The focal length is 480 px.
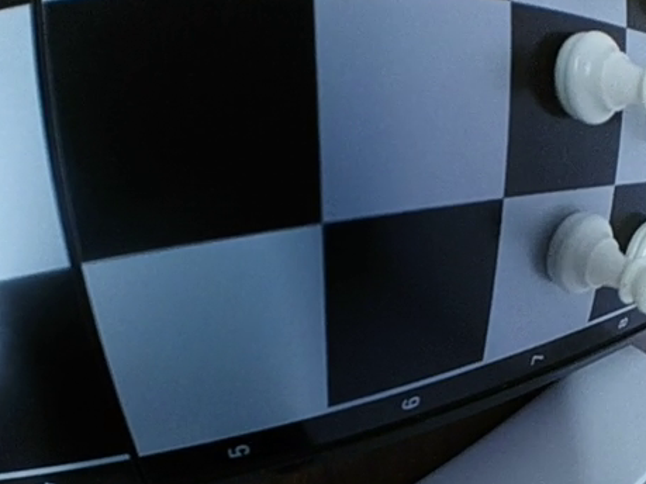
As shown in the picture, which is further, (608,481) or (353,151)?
(608,481)

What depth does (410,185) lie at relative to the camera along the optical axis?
6.6 cm

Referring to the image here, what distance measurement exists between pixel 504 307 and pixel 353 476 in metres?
0.06

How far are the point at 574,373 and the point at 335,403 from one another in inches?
3.40

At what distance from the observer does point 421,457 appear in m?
0.11

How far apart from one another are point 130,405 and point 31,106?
4.2cm

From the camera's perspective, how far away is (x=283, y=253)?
0.06 meters

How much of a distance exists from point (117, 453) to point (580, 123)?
0.09 metres

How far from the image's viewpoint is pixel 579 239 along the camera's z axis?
7.7 cm

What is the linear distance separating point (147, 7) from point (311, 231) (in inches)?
1.37

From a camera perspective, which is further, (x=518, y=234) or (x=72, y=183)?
(x=518, y=234)

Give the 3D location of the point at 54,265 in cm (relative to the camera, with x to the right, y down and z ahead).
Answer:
(-3.2, 0.2, 5.1)

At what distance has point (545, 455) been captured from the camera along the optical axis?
10.5 cm

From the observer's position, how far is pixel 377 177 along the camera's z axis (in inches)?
2.52

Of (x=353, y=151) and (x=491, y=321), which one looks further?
(x=491, y=321)

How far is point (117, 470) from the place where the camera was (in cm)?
6.4

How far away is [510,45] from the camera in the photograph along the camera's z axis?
0.07 meters

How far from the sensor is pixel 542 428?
0.368 feet

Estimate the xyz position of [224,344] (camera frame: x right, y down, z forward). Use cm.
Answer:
(-1.4, 1.4, 6.4)

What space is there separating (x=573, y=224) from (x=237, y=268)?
6.0cm

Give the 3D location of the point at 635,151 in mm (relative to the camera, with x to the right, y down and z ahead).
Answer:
(64, -20, 83)
